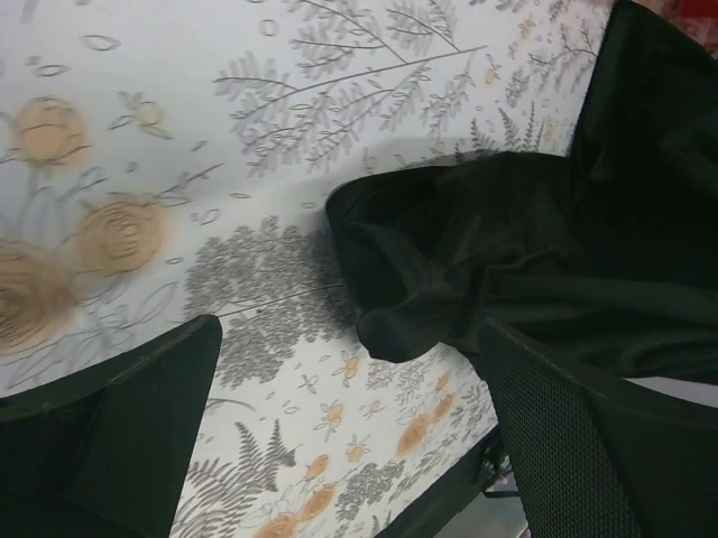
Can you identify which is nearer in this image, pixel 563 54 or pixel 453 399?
pixel 563 54

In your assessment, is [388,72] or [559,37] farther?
[559,37]

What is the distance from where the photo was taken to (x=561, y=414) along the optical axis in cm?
9.1

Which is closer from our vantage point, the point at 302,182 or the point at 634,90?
the point at 302,182

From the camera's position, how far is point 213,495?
0.24 meters

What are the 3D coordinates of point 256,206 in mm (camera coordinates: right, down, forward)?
(-40, -28, 187)

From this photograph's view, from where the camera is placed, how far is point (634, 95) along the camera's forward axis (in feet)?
1.22

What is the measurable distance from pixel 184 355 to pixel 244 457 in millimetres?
147

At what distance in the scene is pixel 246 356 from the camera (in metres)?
0.21

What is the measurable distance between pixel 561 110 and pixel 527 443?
1.035 ft

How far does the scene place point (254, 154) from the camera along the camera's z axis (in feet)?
0.58

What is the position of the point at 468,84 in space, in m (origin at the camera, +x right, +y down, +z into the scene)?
(0.068, -0.109, 0.253)

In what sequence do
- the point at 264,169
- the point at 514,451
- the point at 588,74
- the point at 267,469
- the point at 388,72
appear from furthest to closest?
1. the point at 588,74
2. the point at 267,469
3. the point at 388,72
4. the point at 264,169
5. the point at 514,451

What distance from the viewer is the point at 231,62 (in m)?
0.16

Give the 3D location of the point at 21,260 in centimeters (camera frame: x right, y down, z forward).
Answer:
(-10.3, -0.4, 13.6)

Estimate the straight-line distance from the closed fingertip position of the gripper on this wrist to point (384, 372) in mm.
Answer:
170

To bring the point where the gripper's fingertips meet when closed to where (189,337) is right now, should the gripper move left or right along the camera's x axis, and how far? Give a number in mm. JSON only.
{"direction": "left", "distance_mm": 44}

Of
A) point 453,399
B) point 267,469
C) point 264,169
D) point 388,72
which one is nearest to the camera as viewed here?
point 264,169

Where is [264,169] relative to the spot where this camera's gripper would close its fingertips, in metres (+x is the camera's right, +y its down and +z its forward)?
(-0.034, -0.061, 0.033)

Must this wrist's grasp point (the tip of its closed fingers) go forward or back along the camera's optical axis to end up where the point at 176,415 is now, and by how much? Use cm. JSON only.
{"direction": "back", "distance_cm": 3.5}

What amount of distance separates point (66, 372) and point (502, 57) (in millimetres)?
278

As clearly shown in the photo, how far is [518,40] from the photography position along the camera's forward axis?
10.64 inches

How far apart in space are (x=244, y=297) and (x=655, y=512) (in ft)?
0.55

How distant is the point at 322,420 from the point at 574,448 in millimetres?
214

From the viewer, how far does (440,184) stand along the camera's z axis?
0.846 feet

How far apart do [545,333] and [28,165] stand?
1.050 feet

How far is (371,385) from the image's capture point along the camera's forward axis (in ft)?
1.00
